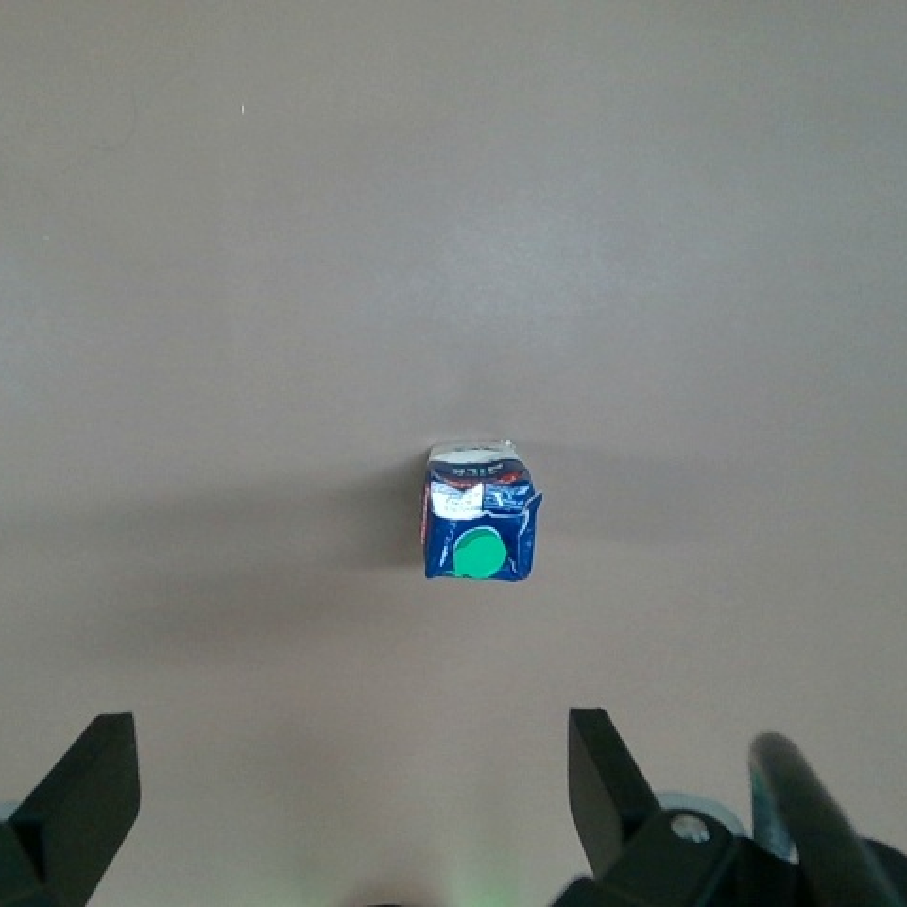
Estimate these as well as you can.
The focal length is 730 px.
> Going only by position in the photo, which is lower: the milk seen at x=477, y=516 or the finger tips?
The finger tips.
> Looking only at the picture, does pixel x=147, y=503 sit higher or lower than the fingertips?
Higher.
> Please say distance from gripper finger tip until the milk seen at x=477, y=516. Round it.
12 inches.
